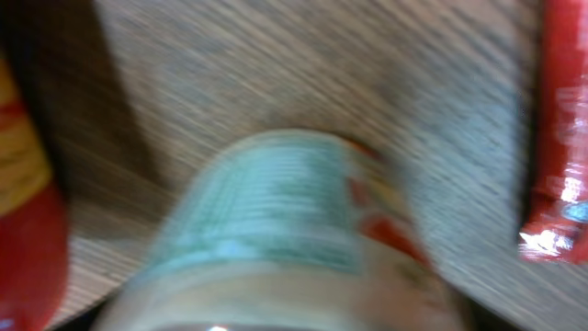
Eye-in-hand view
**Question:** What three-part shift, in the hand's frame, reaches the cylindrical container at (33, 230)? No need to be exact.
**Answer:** left: 71 mm, then up: 21 mm, then back: 6 mm

